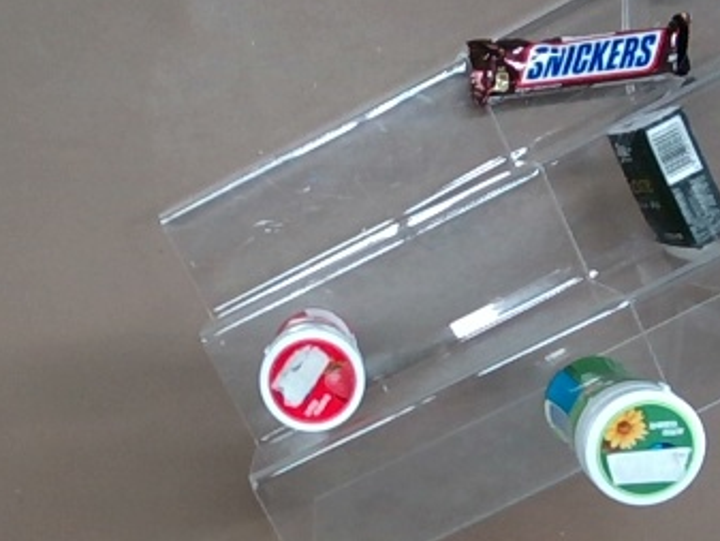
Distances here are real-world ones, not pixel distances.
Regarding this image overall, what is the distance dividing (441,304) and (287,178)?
13.4cm

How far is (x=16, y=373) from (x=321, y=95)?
284 mm

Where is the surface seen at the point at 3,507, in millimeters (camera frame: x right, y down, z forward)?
(-255, 170, 592)

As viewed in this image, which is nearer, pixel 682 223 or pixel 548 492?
pixel 682 223

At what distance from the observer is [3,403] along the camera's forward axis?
0.582 metres

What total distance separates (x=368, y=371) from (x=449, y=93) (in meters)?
0.191

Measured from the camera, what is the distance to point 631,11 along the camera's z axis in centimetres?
55.7

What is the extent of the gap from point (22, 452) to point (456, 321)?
0.318 meters

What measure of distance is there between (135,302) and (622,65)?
34.6 cm

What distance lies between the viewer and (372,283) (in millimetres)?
573

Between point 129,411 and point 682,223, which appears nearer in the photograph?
point 682,223

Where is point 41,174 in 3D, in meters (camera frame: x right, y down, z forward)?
(-0.213, -0.064, 0.563)

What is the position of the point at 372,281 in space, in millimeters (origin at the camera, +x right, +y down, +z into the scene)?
(8, 8, 573)

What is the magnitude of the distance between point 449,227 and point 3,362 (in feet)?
1.052

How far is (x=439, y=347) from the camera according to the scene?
1.907ft

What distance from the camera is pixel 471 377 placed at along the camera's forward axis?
0.540 m

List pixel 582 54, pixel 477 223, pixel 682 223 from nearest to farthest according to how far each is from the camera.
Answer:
pixel 682 223 < pixel 582 54 < pixel 477 223

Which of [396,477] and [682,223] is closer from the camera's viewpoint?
[682,223]

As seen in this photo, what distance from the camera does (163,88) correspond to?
55.8 centimetres

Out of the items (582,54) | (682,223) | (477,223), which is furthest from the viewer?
(477,223)

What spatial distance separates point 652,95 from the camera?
1.808ft

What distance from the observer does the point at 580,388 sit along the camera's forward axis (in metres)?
0.376

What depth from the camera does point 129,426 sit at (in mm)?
585
